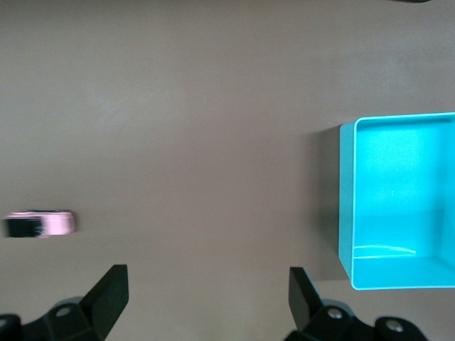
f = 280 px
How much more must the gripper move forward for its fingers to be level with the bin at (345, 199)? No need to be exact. 14 inches
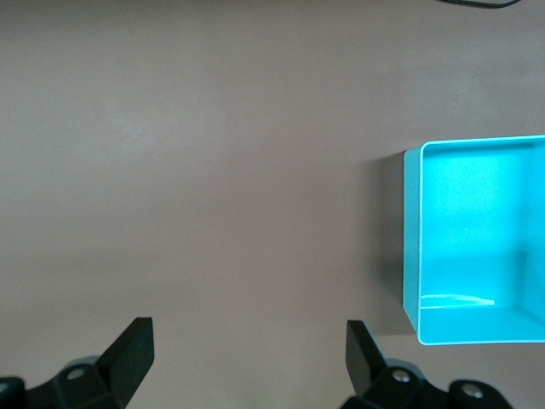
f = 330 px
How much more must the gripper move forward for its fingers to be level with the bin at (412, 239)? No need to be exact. 14 inches
